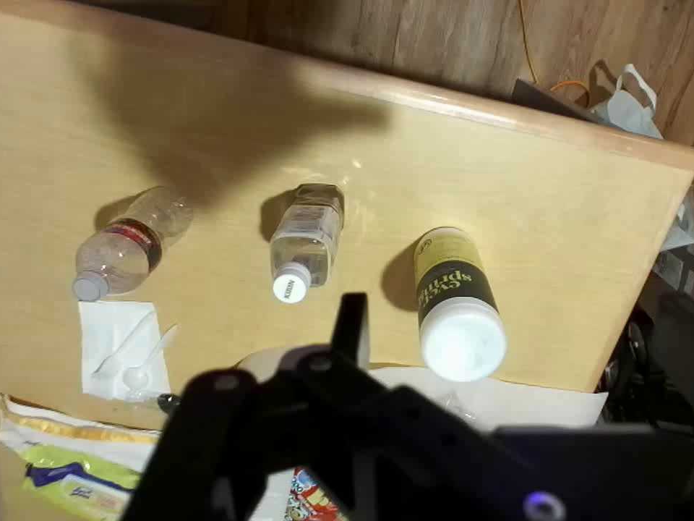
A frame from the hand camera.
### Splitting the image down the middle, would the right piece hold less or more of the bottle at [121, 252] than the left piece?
less

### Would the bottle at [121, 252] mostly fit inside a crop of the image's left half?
yes

